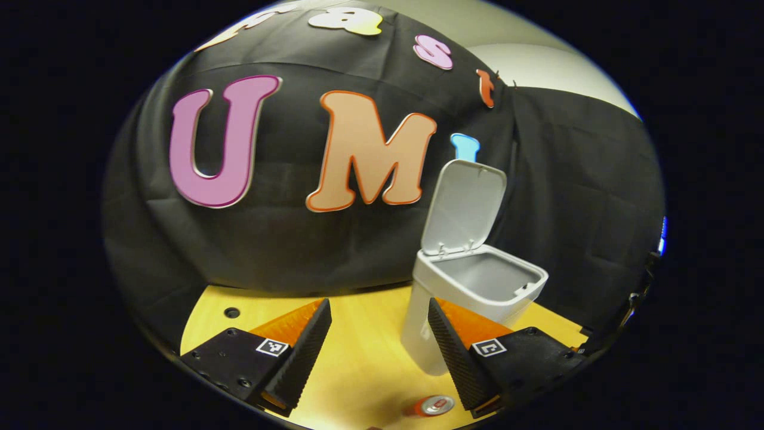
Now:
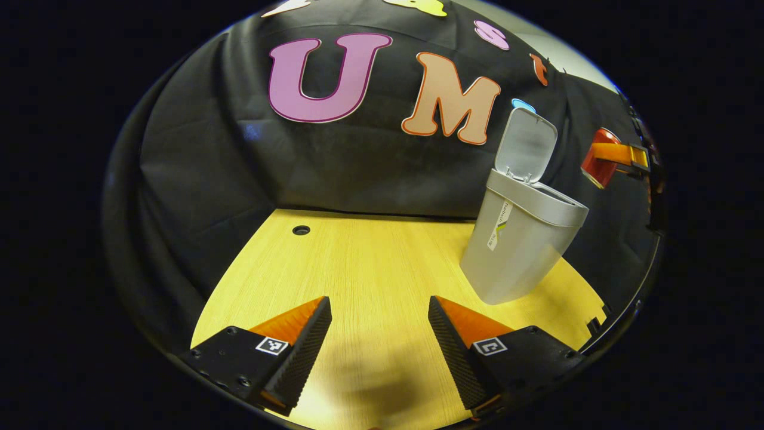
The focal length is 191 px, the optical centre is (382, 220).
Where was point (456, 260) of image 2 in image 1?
[396, 334]
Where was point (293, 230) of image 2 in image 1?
[225, 312]
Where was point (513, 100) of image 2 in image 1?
[453, 136]
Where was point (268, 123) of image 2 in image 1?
[174, 204]
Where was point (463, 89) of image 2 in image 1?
[386, 137]
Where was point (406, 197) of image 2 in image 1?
[332, 275]
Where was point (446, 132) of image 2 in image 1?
[367, 199]
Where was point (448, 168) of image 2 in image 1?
[375, 238]
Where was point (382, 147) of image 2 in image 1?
[291, 227]
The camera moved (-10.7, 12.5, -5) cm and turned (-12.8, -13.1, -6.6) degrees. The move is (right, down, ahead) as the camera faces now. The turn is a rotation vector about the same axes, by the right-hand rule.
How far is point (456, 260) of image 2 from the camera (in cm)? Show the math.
Match in image 1: (396, 334)
Lens distortion: too large to triangulate
Depth by eye ≈ 49.8 cm
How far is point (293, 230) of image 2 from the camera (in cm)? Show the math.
Match in image 1: (225, 312)
Lens distortion: too large to triangulate
Depth by eye ≈ 53.0 cm
